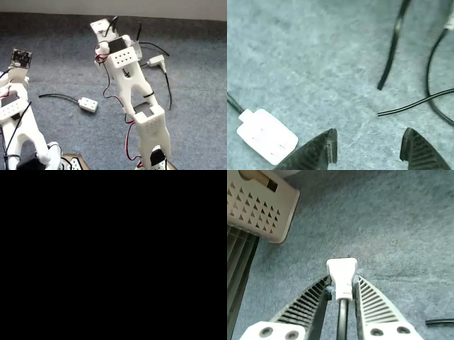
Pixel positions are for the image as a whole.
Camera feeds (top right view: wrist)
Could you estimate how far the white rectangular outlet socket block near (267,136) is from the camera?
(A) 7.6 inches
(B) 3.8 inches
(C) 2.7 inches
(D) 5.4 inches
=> A
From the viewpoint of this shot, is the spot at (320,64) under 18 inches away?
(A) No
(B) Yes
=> B
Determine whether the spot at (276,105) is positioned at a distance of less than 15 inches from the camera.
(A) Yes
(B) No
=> A
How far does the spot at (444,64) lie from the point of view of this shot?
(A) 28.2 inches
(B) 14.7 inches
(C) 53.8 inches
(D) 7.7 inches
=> D
